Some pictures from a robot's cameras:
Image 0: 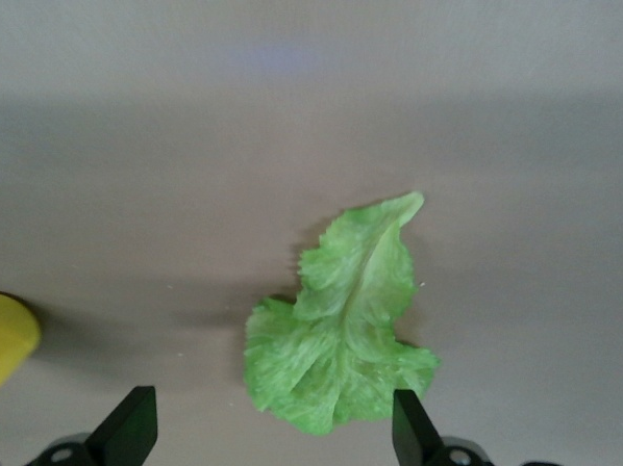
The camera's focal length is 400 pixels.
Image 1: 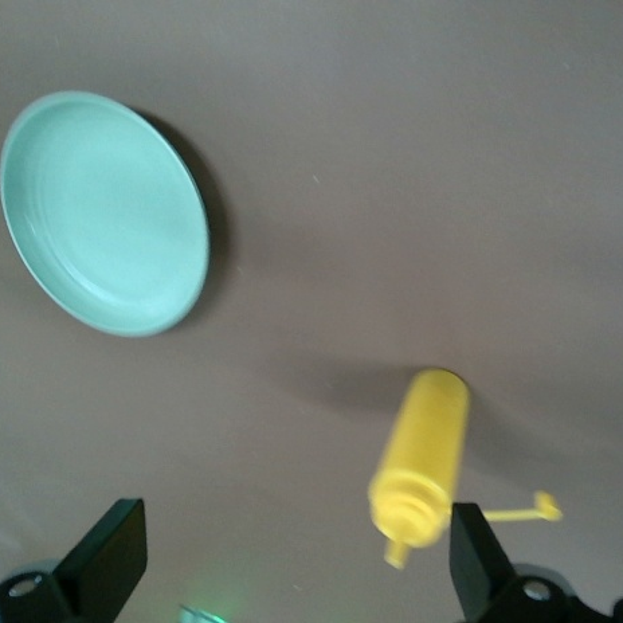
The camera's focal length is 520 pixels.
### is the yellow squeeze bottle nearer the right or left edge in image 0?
Left

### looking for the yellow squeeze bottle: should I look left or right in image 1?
Right

